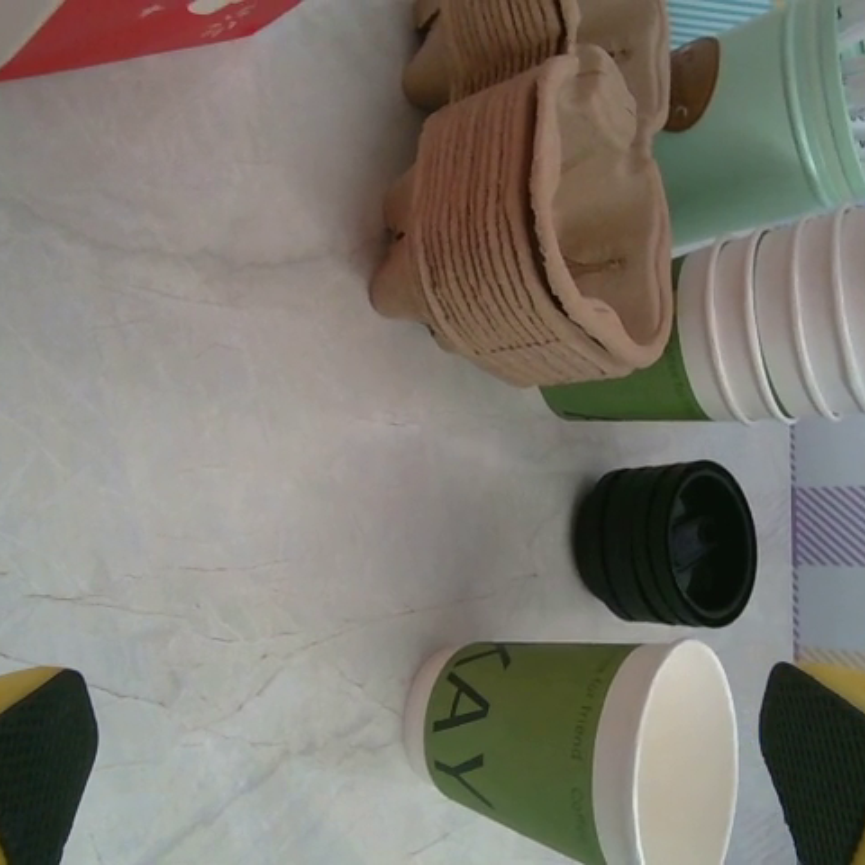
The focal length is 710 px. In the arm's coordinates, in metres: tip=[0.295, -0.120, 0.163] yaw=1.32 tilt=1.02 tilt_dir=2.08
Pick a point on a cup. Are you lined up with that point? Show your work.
Cup: at (575, 748)
Where the gripper would land if lowered straight down: (4, 632)
Gap right in the picture ≈ 0.143 m
Gap up in the picture ≈ -0.043 m
Picture right, in the arm's axes = (cos(yaw), sin(yaw)) = (cos(1.32), sin(1.32)) = (0.248, 0.969)
Picture up, in the arm's axes = (-sin(yaw), cos(yaw)) = (-0.969, 0.248)
Move = gap right * picture right + gap up * picture up = 0.143 * (0.248, 0.969) + (-0.043) * (-0.969, 0.248) = (0.077, 0.128) m
Goal = tip + move = (0.295, -0.120) + (0.077, 0.128) = (0.372, 0.008) m
Distance to move = sqrt(0.077^2 + 0.128^2) = 0.149 m
Lined up (within 0.02 m)? 0.149 >= 0.02, so no
